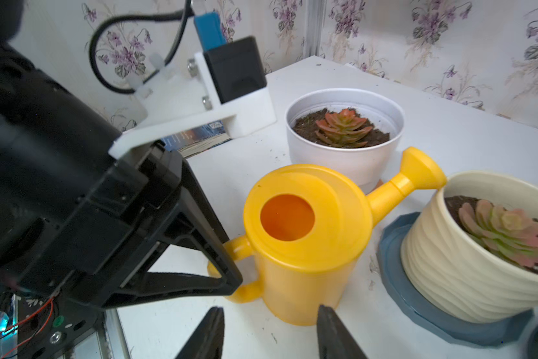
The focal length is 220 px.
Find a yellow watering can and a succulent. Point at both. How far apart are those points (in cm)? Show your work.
Yellow watering can: pixel (311, 217), depth ≈ 16.4 cm
Succulent: pixel (339, 133), depth ≈ 24.9 cm
Difference across the image ≈ 9.4 cm
Depth difference = 24.9 - 16.4 = 8.5 cm
Straight-line distance = √(difference across the image² + depth difference²) = √(9.4² + 8.5²) = 12.7 cm
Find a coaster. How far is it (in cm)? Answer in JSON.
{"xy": [460, 332], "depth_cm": 20.4}
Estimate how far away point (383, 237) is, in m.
0.265
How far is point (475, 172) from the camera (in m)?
0.207
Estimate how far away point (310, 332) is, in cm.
21.6
